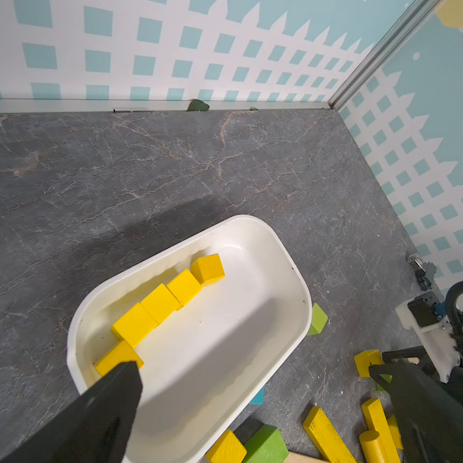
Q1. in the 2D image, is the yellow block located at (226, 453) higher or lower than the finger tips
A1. The yellow block located at (226, 453) is lower in the 2D image.

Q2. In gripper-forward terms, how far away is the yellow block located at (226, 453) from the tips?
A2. 77 millimetres.

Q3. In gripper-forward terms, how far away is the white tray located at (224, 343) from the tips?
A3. 169 millimetres.

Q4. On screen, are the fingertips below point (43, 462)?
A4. No.

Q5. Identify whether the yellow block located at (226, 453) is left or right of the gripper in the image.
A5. It's left for the yellow block located at (226, 453).

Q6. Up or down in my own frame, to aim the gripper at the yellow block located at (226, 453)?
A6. Shift down.

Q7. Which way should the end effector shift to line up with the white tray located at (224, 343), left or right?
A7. The answer is left.

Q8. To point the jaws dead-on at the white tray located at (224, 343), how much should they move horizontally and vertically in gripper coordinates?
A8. It's 48 millimetres to the left and 177 millimetres down in the gripper's frame.

